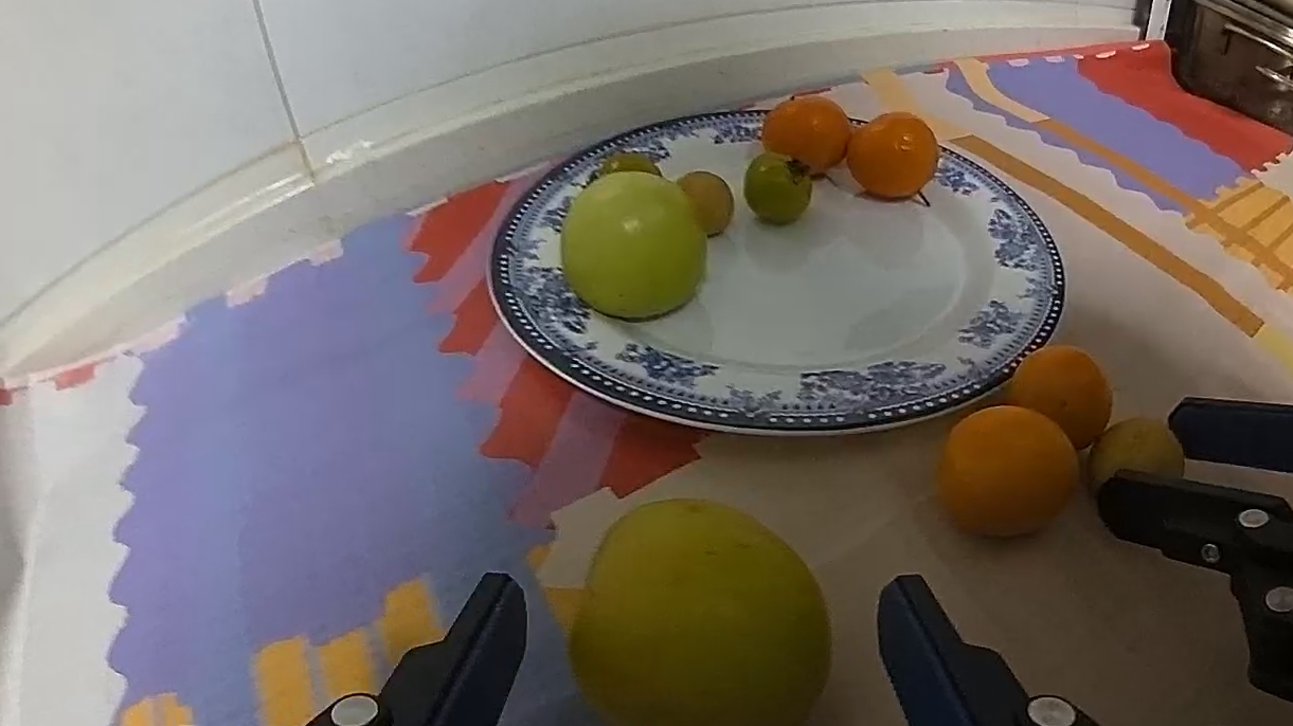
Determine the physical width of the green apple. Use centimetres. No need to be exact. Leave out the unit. 5
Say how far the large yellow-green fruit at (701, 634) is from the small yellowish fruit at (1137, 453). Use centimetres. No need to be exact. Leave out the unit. 13
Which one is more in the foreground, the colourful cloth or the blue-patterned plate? colourful cloth
